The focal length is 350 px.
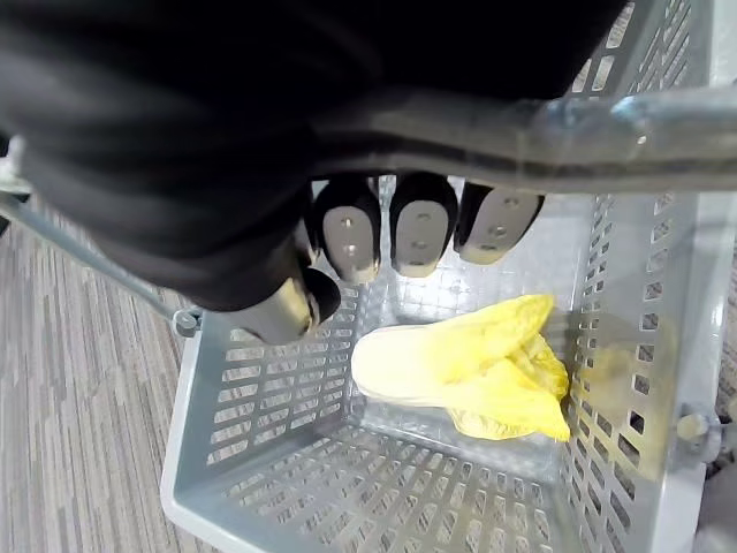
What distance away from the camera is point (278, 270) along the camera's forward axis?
74 mm

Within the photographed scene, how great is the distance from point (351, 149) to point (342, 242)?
0.035 metres

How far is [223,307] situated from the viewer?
7.8cm

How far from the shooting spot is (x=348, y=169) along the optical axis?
0.067 m

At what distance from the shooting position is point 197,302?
0.248 ft

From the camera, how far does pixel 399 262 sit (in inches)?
4.12

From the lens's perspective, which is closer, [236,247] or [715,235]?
[236,247]

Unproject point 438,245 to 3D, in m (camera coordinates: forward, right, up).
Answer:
(0.096, 0.022, 0.012)

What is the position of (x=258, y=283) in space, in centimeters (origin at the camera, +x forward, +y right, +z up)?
(7.4, -2.1, 0.1)

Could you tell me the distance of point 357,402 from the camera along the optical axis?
381mm

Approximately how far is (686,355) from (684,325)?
10 millimetres

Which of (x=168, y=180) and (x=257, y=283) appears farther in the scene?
(x=257, y=283)

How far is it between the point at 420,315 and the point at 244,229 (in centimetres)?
31.5

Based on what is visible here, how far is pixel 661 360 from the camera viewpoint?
13.5 cm

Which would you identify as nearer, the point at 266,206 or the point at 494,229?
the point at 266,206

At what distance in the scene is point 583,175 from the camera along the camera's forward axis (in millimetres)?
58

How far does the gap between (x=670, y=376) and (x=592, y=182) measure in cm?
11.2

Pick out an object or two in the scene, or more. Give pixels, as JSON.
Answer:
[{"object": "cabbage", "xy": [472, 369]}]
